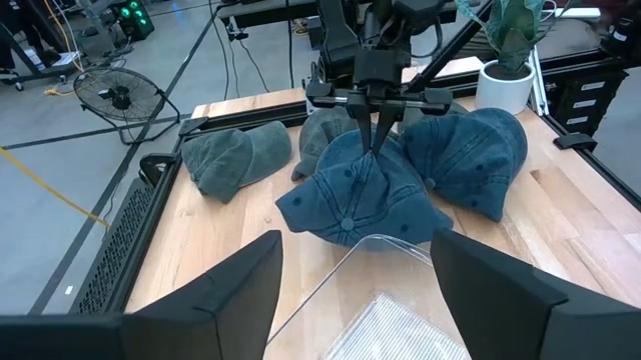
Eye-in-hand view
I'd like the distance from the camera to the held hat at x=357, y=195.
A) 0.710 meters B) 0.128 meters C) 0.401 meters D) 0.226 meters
C
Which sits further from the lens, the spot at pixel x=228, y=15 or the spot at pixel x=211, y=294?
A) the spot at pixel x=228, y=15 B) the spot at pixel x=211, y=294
A
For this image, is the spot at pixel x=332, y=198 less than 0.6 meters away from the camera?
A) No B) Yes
B
